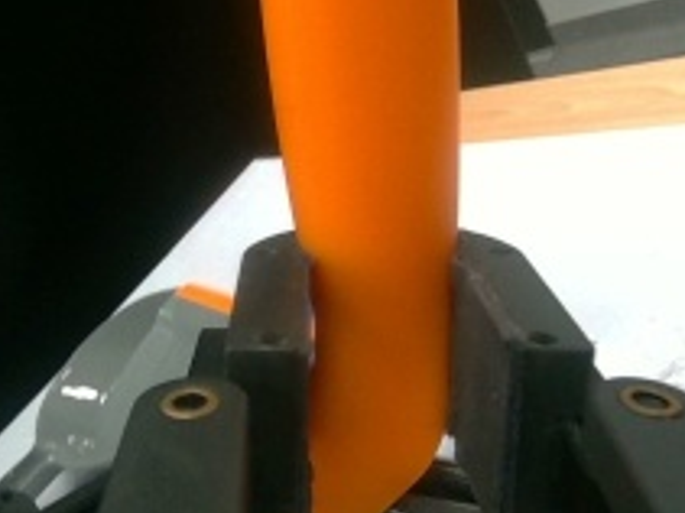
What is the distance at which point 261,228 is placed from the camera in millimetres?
554

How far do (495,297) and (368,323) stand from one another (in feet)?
0.060

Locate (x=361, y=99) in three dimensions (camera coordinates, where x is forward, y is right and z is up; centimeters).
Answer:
(8.6, 0.2, 1.9)

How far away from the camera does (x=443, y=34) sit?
88 mm

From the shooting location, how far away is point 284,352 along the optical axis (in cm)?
7.4

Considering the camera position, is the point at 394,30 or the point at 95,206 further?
the point at 95,206

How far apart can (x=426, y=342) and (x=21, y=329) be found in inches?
55.61

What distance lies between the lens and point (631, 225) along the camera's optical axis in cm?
33.6

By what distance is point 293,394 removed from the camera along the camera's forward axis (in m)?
0.075

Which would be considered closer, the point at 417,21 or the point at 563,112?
the point at 417,21

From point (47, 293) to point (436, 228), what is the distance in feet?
4.652

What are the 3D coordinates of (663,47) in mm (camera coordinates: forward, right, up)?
(1634, 733, 479)

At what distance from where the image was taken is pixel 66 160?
138.3 cm

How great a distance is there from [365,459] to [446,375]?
0.055 feet

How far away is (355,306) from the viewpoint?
0.094m

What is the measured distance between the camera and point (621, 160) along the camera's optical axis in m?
0.377

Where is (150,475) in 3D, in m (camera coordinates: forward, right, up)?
(0.060, -0.016, -0.019)

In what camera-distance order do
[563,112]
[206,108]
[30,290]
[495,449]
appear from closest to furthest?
[495,449], [563,112], [30,290], [206,108]

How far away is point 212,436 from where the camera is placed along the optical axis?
6.6 cm

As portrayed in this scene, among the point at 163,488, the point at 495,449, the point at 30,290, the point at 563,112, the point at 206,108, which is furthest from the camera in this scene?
the point at 206,108

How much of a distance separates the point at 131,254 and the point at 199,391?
148.6cm

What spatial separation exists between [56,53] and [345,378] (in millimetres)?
1444

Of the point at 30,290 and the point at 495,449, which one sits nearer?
the point at 495,449
